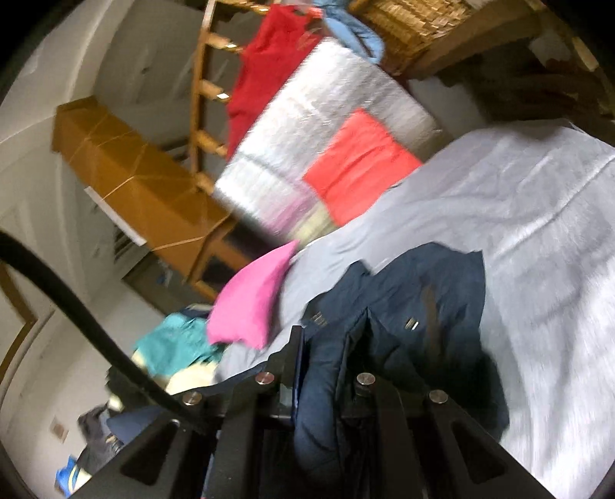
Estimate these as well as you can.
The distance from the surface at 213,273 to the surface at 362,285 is 1055 mm.
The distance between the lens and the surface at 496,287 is 218 mm.
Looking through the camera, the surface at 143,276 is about 3864 mm away.
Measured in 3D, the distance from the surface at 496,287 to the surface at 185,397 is 307 mm.
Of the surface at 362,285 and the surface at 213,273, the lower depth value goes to the surface at 362,285.
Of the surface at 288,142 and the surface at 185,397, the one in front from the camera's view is the surface at 185,397.
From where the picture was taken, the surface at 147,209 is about 1039 mm away.
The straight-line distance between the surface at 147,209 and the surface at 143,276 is 3758 mm.
